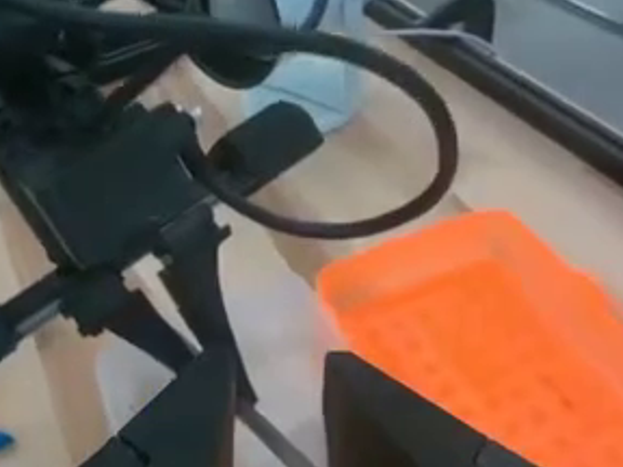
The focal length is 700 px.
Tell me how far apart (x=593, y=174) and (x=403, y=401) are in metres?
0.47

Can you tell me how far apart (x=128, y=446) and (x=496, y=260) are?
40.8 cm

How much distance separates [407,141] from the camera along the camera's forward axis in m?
0.57

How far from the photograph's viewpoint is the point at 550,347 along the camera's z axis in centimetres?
41.2

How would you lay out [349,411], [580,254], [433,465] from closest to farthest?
[433,465] → [349,411] → [580,254]

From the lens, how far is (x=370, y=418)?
83mm

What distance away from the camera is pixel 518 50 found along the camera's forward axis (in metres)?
2.40

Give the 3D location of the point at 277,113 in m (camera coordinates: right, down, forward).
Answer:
(-0.015, -0.050, 0.297)

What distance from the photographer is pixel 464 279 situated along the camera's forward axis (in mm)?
452

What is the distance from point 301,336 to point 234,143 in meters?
0.17

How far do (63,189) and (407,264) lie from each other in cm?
25.0

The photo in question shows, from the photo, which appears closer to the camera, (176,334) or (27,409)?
(176,334)

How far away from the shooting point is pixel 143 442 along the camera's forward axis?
0.233 ft

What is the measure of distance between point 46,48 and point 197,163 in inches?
2.73

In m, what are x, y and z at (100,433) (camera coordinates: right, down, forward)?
(-0.121, 0.115, 0.390)

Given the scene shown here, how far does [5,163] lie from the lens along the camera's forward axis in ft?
0.85

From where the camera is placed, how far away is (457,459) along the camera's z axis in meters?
0.07

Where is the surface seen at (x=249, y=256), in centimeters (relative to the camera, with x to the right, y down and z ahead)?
(-4.4, 1.6, 48.6)

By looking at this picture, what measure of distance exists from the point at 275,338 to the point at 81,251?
0.19 m

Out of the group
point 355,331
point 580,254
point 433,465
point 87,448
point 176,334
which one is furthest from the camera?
point 580,254

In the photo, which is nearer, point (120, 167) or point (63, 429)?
point (120, 167)

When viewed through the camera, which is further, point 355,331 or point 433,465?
point 355,331

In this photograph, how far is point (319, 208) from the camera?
51.7 centimetres
